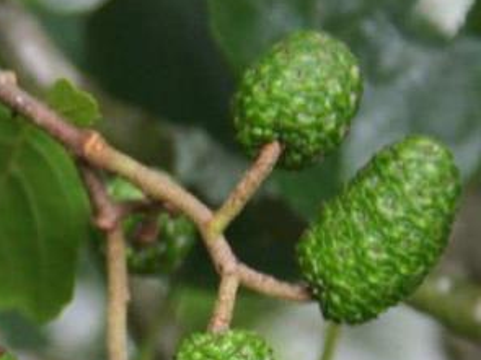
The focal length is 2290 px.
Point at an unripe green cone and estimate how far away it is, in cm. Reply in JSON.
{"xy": [382, 230], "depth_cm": 20.0}
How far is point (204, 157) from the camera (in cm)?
25.4
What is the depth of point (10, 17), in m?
0.27
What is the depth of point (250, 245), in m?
0.25
